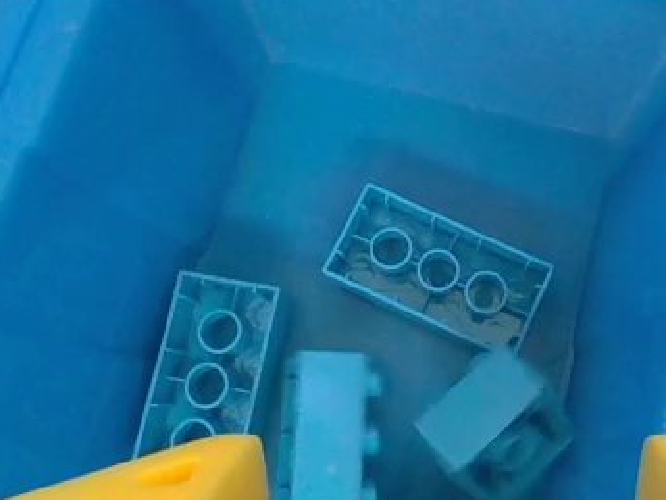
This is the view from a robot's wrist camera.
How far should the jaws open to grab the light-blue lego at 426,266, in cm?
3.2
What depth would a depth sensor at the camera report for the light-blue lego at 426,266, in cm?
23.4
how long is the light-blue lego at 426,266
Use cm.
6.5
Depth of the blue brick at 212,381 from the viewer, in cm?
22.4
